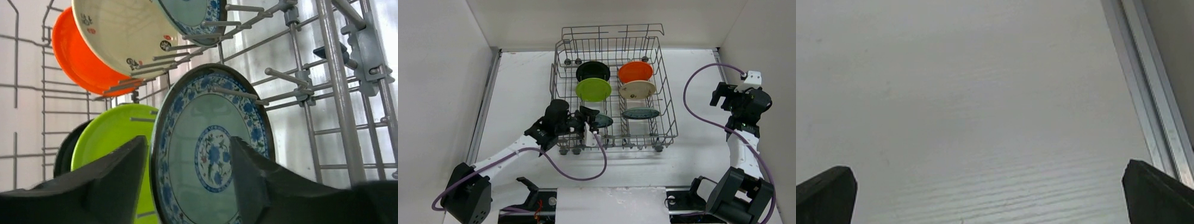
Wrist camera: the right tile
Question: Is the metal rail at 1123,15 to the gripper's left or to its right? Answer in a sentence.
Answer: From the hand's current position, the metal rail at 1123,15 is to the right.

Question: How far in the gripper's pointing direction does the metal rail at 1123,15 lie beyond the fingertips? Answer in a sentence.
Answer: The axial distance from the jaws to the metal rail at 1123,15 is 236mm.

